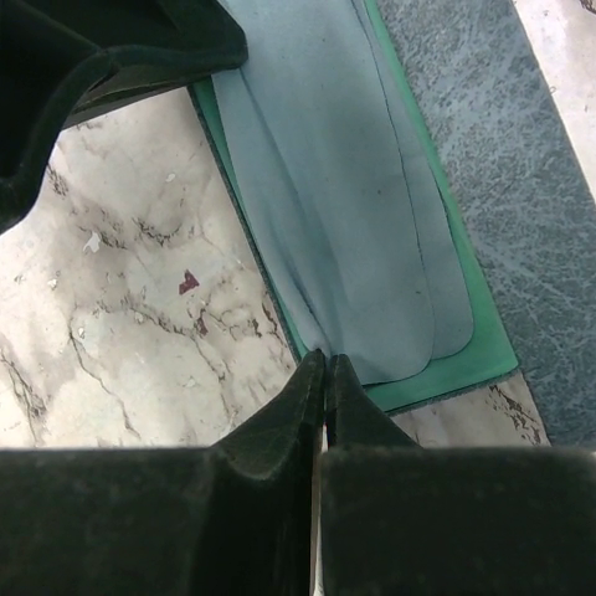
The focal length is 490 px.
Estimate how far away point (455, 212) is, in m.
0.143
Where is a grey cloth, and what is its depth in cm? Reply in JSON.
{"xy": [343, 205], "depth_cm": 15.2}
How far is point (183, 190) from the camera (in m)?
0.176
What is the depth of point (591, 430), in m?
0.109
